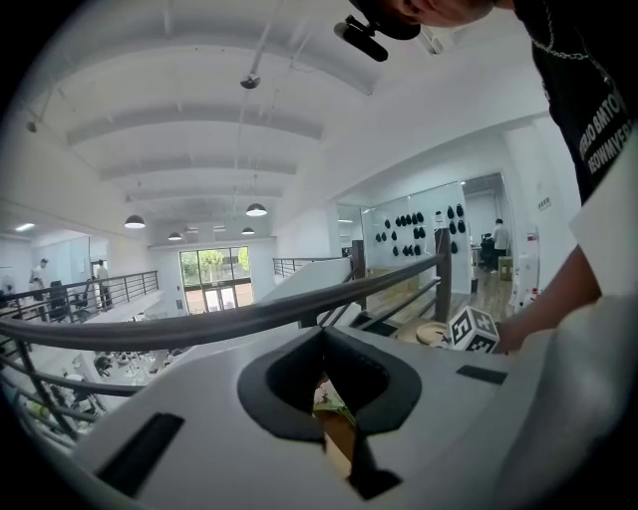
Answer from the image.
what is distance of the spot at pixel (x=349, y=221) to the camera
Measure in centimeters. Reply in plain English. Its depth is about 436 cm.
For the spot at pixel (x=387, y=219) and the spot at pixel (x=367, y=141), which is farther from the camera? Reply in plain English. I'd go with the spot at pixel (x=387, y=219).
Would the spot at pixel (x=360, y=284) be more than 100 cm from the camera in this shot? No.
Along the viewing direction, how far away is the spot at pixel (x=357, y=183) (centimeters)? Reply in plain English. The camera is 231 cm from the spot at pixel (x=357, y=183).
Q: distance between the spot at pixel (x=208, y=142) and the spot at pixel (x=367, y=141) (centimeters)? Reply in plain English. That's roughly 325 cm.
From this vantage point, how far off is the spot at pixel (x=208, y=142) (centimeters)? Reply in plain English. About 239 cm from the camera.
Looking at this photo, what's the depth of the spot at pixel (x=217, y=186) (centimeters)? Reply in plain English. Roughly 406 cm from the viewpoint.
distance the spot at pixel (x=387, y=219) and the spot at pixel (x=217, y=186)
Measure in centimeters. Reply in plain English. Straight line: 526 cm.
